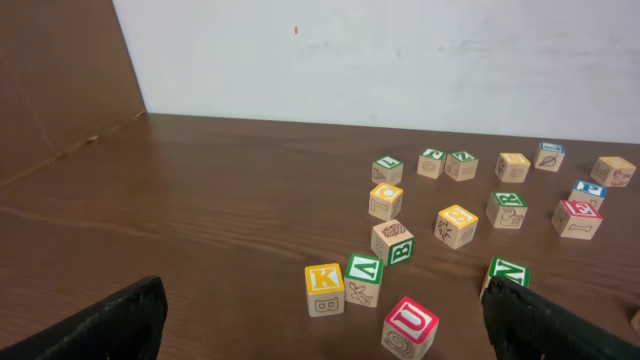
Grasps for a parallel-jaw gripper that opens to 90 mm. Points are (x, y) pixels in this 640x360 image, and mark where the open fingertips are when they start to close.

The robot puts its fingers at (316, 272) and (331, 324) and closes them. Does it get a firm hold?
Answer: Yes

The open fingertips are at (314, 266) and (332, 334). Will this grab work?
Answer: Yes

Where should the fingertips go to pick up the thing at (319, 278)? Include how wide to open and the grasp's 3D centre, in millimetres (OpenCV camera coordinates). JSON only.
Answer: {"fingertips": [[306, 266], [326, 337]], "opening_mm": 77, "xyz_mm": [-6, 102, 282]}

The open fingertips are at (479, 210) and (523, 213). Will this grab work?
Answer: Yes

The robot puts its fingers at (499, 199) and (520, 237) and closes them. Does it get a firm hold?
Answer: Yes

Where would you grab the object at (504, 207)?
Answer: [[480, 215], [527, 217]]

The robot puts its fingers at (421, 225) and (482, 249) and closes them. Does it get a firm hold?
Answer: Yes

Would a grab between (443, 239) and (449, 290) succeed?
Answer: No

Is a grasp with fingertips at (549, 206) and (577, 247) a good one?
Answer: Yes

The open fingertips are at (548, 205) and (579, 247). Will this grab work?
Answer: Yes

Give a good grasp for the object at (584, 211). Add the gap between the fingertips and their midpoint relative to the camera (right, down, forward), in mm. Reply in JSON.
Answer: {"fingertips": [[545, 225], [601, 227]], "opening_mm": 59, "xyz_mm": [275, 51, 353]}

